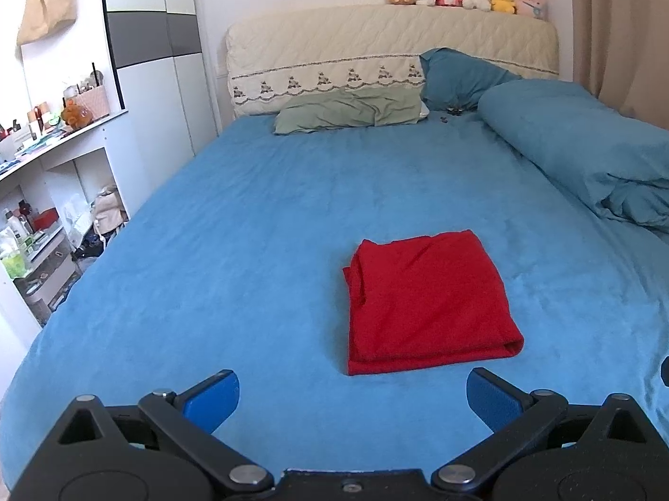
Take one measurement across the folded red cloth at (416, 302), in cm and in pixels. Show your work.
True span: about 21.7 cm
Opposite edges: (349, 309), (506, 293)
Span in pixels = sqrt((506 - 349)^2 + (309 - 293)^2) = 158 px
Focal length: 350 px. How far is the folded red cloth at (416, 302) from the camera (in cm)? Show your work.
Distance from the camera = focal length * true span / span in pixels = 350 * 21.7 / 158 = 48.1 cm
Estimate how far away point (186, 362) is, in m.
0.435
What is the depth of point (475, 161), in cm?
94.7
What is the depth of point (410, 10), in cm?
134.0
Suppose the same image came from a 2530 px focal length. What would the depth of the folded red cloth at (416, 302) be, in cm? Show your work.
Distance from the camera = focal length * true span / span in pixels = 2530 * 21.7 / 158 = 347.5 cm
